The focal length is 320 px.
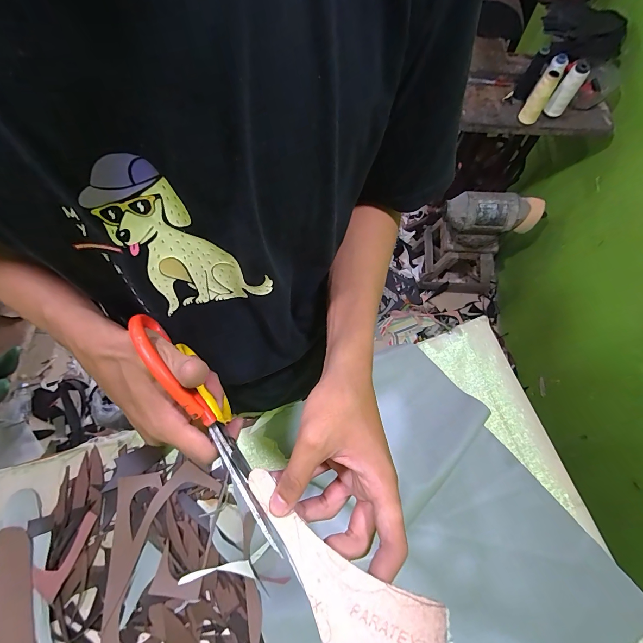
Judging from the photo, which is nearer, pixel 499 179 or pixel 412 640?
pixel 412 640

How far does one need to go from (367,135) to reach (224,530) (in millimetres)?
581

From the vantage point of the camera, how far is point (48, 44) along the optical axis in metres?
0.14

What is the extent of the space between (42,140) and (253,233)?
11.8cm

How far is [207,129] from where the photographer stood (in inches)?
6.93

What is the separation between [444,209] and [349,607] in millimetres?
1101

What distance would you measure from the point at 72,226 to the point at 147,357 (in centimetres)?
9.6

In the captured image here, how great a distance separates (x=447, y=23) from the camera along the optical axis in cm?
19.7

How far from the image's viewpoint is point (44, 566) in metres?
0.51

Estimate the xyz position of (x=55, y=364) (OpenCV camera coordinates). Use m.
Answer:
(-1.104, 0.177, 1.346)

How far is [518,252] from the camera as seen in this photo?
128.7 centimetres

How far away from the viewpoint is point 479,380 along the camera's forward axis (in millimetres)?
598

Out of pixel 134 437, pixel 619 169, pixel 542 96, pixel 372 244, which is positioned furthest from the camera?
pixel 619 169

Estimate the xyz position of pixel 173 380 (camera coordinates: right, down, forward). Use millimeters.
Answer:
(-108, 43, 238)

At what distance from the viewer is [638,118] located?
823 millimetres

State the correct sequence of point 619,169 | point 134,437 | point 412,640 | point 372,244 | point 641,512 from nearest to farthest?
point 412,640 → point 372,244 → point 134,437 → point 641,512 → point 619,169

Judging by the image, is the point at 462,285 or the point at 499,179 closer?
the point at 499,179

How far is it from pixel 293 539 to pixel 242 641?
0.41 m

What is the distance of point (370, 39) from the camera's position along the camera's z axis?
184mm

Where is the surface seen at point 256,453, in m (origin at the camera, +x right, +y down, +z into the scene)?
(-0.114, 0.233, 0.573)

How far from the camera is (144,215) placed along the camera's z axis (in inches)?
8.42

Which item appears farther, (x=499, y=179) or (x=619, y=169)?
(x=499, y=179)

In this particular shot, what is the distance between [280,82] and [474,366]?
0.57m
